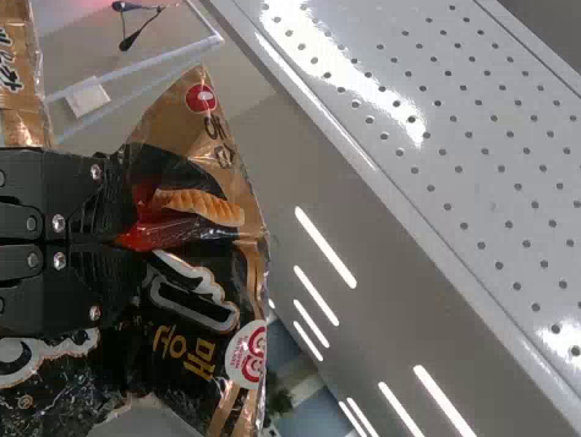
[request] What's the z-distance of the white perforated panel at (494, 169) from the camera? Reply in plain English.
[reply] From the lens, the white perforated panel at (494, 169) is about 0.317m away.
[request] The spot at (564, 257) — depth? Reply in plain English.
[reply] The depth of the spot at (564, 257) is 0.292m.
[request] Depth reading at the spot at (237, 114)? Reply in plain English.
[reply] From where the picture was taken, the spot at (237, 114) is about 1.537m away.
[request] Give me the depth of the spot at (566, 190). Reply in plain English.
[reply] Looking through the camera, the spot at (566, 190) is about 0.312m away.
